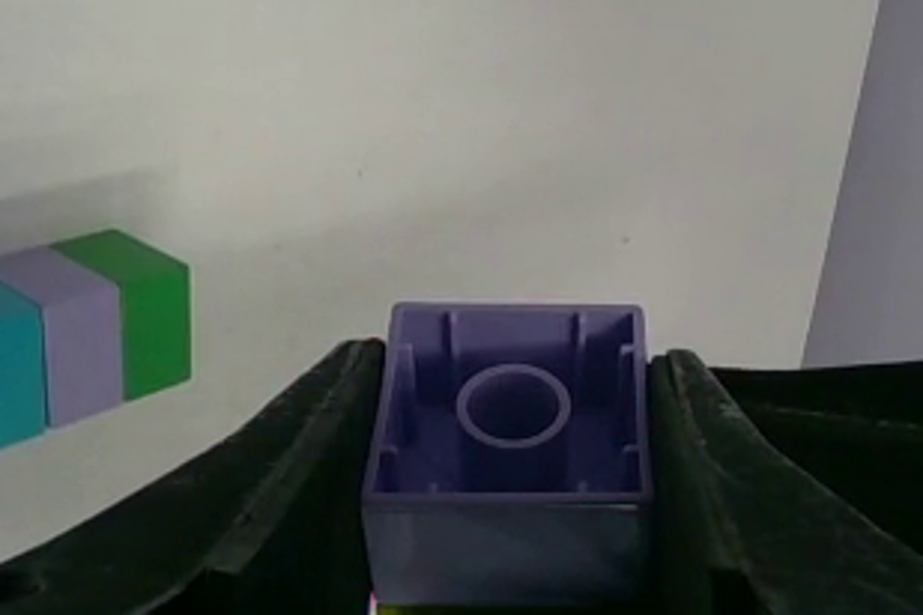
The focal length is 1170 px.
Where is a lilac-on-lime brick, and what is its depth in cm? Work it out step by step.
Location: (506, 488)
Edge pixels: (507, 306), (507, 604)
Size in pixels = 604 - 306 = 298 px
True size: about 3.6 cm
Depth = focal length * true size / size in pixels = 1170 * 3.6 / 298 = 14.1 cm
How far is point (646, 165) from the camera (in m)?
0.497
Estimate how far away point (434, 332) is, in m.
0.146
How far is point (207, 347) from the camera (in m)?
0.331
